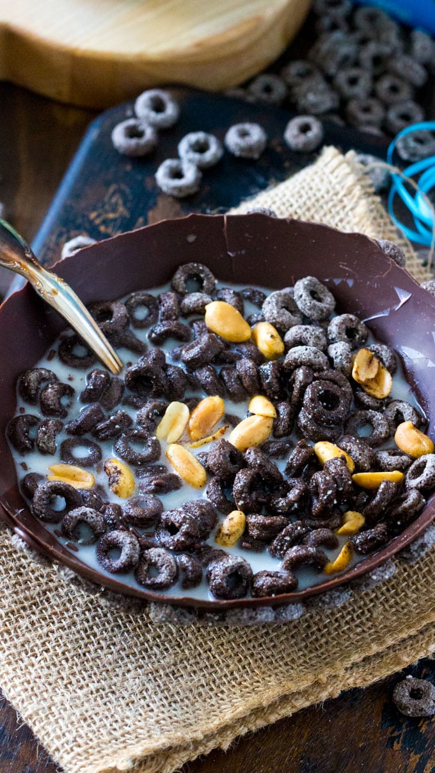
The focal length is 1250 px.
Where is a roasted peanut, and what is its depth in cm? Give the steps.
Position in the image: (376, 478)
Endpoints: (353, 481), (402, 476)
Size in pixels = √((402 - 353)² + (481 - 476)²) = 49 px
True size ≈ 1.4 cm
Distance = focal length × true size / size in pixels = 1250 × 1.4 / 49 = 35.7 cm
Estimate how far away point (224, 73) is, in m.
0.51
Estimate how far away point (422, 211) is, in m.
0.47
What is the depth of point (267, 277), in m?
0.41
